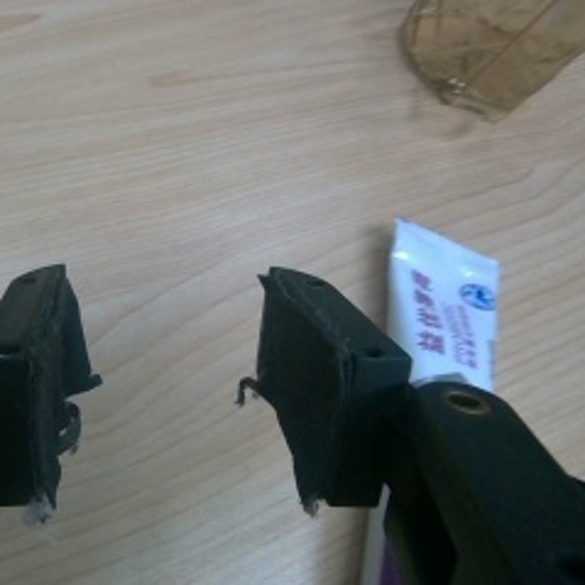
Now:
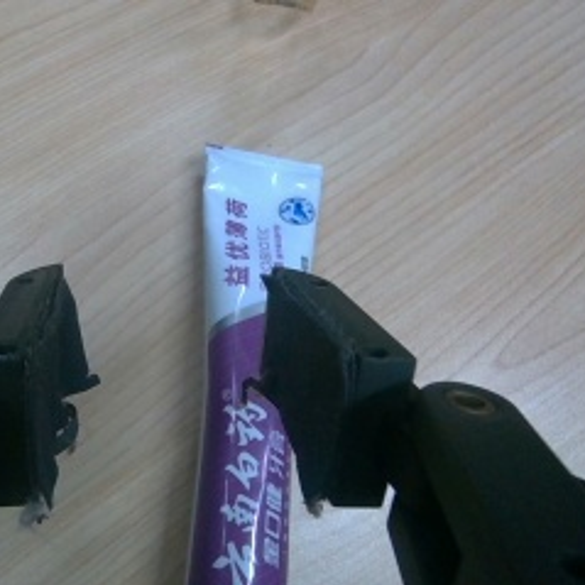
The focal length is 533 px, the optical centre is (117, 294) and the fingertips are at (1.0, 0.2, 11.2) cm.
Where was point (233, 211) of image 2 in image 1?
[419, 283]
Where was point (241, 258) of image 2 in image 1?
[433, 326]
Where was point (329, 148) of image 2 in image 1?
[499, 248]
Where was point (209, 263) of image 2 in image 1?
[400, 324]
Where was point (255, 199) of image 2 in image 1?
[438, 277]
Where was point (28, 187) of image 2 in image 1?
[211, 215]
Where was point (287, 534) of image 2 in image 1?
out of view
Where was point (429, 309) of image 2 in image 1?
out of view
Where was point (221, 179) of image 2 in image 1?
[406, 250]
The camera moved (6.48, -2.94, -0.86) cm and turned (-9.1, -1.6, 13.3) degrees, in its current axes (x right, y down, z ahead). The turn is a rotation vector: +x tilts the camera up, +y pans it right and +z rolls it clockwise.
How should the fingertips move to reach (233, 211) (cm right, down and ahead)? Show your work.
In image 1: (419, 283)
Lens distortion: small
With the camera's turn undone = (419, 283) rotated by (9.1, 1.6, -13.3) degrees = (426, 122)
Disparity in x = 426 − 233 = 193 px
Pixels from centre = 426 − 117 = 309 px
Depth = (focal length × move right − pixels from centre × move ahead) ÷ disparity = (533 × 6.48 − 309 × (-0.86)) ÷ 193 = (3453.84 − (-265.74)) ÷ 193 = 3719.58 ÷ 193 = 19.3 cm
Right of the camera = (x − centre x) × depth ÷ focal length = (233 − 117) × 19.3 ÷ 533 = 4.2 cm
Down from the camera = (y − centre y) × depth ÷ focal length = (211 − 294) × 19.3 ÷ 533 = -3.0 cm
Offset = (right, down, depth) − fingertips = (4.2, -3.0, 19.3) − (1.0, 0.2, 11.2) = (3.2, -3.2, 8.1) cm
If I closed now, would that point be between the fingertips? no
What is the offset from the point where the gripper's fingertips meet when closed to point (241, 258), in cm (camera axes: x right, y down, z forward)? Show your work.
In image 1: (433, 326)
Lens distortion: small
With the camera's turn undone = (433, 326) rotated by (9.1, 1.6, -13.3) degrees = (447, 164)
Disparity in x = 447 − 241 = 206 px
Pixels from centre = 447 − 117 = 330 px
Depth = (focal length × move right − pixels from centre × move ahead) ÷ disparity = (533 × 6.48 − 330 × (-0.86)) ÷ 206 = (3453.84 − (-283.8)) ÷ 206 = 3737.64 ÷ 206 = 18.1 cm
Right of the camera = (x − centre x) × depth ÷ focal length = (241 − 117) × 18.1 ÷ 533 = 4.2 cm
Down from the camera = (y − centre y) × depth ÷ focal length = (258 − 294) × 18.1 ÷ 533 = -1.2 cm
Offset = (right, down, depth) − fingertips = (4.2, -1.2, 18.1) − (1.0, 0.2, 11.2) = (3.2, -1.4, 6.9) cm
If I closed now, would that point be between the fingertips? no
